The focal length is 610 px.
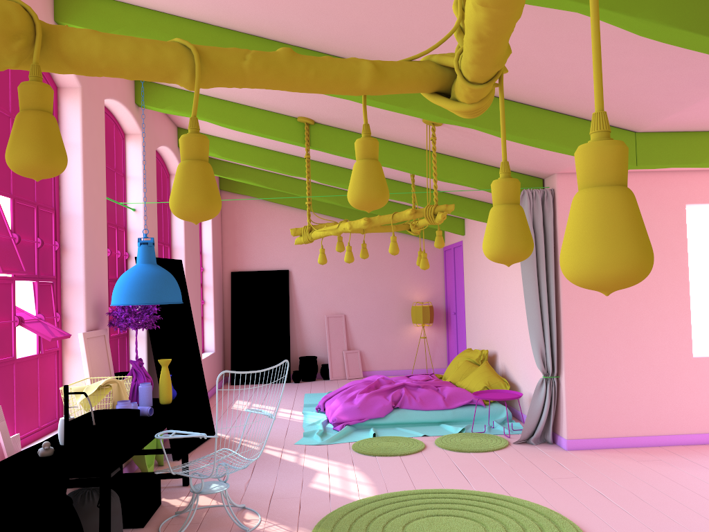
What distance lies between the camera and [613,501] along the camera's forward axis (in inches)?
193

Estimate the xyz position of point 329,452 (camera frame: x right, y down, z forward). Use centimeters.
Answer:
(-27, 195, 666)

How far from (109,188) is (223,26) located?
253 centimetres

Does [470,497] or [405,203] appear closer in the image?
[470,497]

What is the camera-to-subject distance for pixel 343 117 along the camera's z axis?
20.7 ft

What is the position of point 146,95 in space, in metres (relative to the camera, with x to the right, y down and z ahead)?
(-2.25, -1.93, 6.65)

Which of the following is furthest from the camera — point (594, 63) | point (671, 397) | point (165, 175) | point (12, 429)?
point (165, 175)

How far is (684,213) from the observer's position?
21.7 feet

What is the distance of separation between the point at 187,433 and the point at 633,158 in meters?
3.97

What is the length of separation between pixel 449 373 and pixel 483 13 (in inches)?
341

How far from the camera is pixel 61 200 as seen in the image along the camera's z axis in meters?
5.11

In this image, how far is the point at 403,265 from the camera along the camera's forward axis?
41.0ft

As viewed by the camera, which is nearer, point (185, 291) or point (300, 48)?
point (300, 48)

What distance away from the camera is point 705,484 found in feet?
17.2

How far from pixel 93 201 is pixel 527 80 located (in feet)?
12.2

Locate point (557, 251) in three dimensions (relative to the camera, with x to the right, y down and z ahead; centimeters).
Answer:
(217, -23, 656)

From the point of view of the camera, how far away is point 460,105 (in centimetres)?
145

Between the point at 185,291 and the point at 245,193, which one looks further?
the point at 245,193

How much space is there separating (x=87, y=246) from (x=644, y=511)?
493 centimetres

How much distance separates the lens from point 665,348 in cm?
655

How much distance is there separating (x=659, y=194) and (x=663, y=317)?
132cm

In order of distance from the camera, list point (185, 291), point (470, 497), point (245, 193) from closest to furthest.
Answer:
point (470, 497) < point (185, 291) < point (245, 193)

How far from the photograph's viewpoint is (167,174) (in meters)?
8.85
